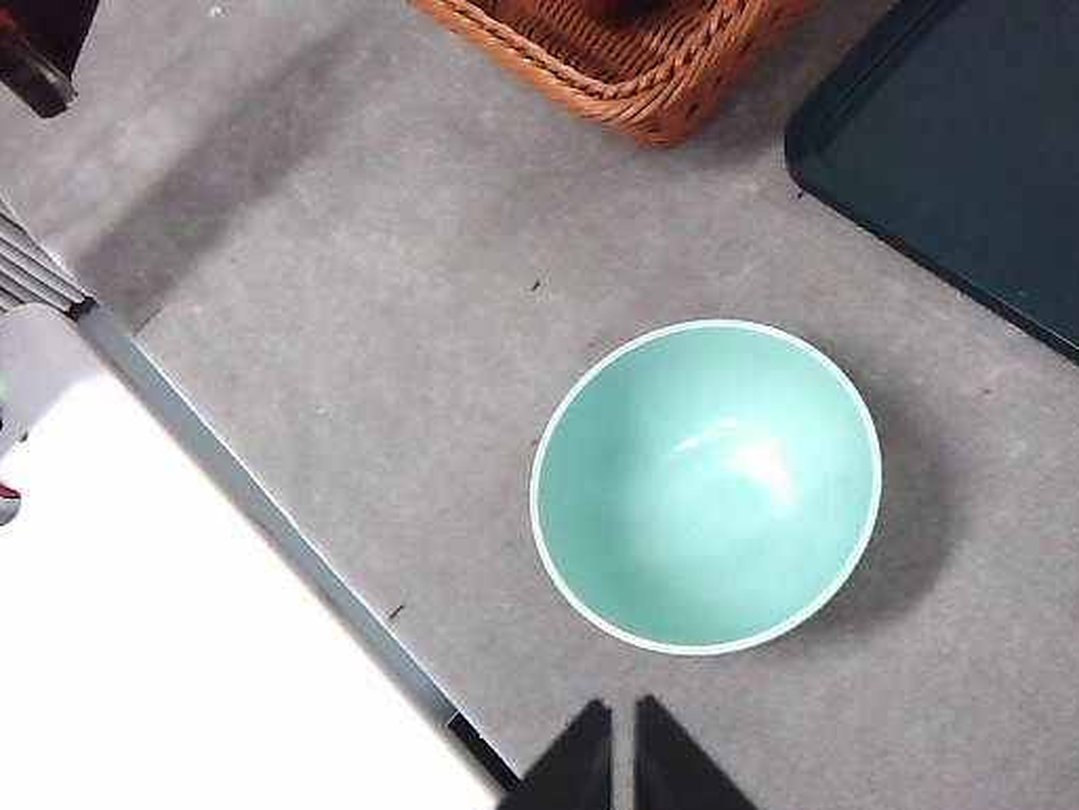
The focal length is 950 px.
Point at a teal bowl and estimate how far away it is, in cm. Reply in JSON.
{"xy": [707, 472], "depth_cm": 37.8}
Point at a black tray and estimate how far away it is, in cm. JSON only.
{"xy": [1067, 156], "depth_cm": 37.5}
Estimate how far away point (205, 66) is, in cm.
53.8
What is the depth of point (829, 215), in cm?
40.1
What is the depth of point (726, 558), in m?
0.36
